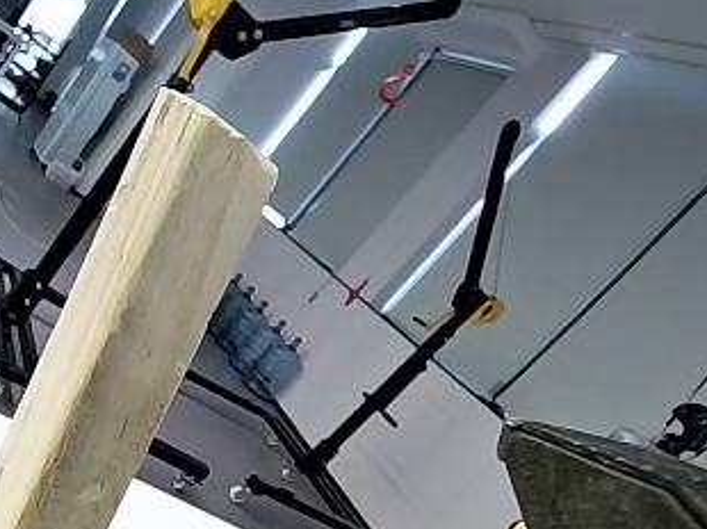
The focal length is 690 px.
Operator: what is distance of the point at (92, 370) to the camera
A: 0.011 m
B: 0.022 m
C: 0.099 m
D: 0.047 m
Robot: C
Operator: How far is the point at (151, 201) from where the picture was taken?
A: 0.101 m
B: 0.051 m
C: 0.201 m
Robot: A
Operator: Depth to the point at (165, 231), please.
A: 0.059 m
B: 0.102 m
Robot: B
